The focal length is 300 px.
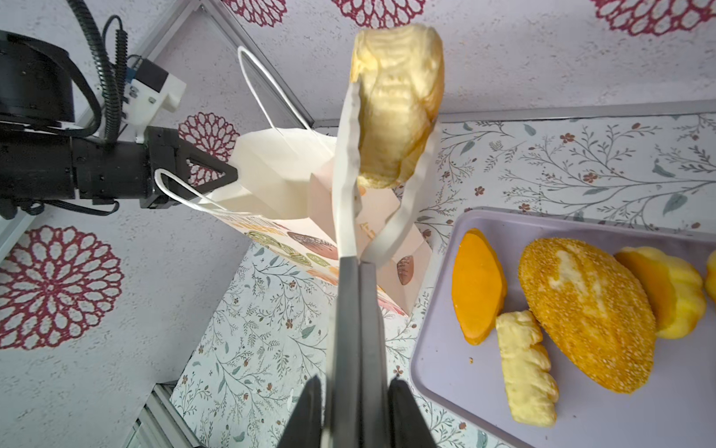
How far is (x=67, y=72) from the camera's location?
0.252 meters

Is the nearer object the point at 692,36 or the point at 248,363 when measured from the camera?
the point at 692,36

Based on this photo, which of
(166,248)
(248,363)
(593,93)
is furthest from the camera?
(166,248)

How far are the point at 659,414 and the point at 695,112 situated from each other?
1.226ft

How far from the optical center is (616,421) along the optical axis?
0.301 metres

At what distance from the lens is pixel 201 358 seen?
647 millimetres

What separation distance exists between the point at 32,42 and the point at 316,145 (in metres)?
0.242

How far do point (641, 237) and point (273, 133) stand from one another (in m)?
0.464

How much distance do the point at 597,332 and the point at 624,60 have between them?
14.75 inches

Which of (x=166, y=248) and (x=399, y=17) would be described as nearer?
(x=399, y=17)

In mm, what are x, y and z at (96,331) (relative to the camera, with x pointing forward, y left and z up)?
(585, 519, -200)

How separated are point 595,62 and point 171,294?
0.902 m

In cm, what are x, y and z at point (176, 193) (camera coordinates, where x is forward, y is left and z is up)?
(31.8, 19.5, 3.1)

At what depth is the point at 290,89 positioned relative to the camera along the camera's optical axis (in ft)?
2.663

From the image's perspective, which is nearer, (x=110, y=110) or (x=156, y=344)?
(x=110, y=110)

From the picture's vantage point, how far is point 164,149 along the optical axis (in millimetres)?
307

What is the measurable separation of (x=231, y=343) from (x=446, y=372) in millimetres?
450

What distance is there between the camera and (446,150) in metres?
0.569

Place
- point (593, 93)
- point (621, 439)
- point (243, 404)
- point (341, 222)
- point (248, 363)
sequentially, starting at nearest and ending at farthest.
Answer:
point (341, 222) → point (621, 439) → point (593, 93) → point (243, 404) → point (248, 363)

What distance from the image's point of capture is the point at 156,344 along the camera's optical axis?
674 millimetres

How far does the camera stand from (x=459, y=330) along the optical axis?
1.353ft

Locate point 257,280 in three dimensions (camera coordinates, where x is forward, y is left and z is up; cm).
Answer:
(66.9, 22.7, -12.0)

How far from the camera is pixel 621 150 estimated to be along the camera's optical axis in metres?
0.415
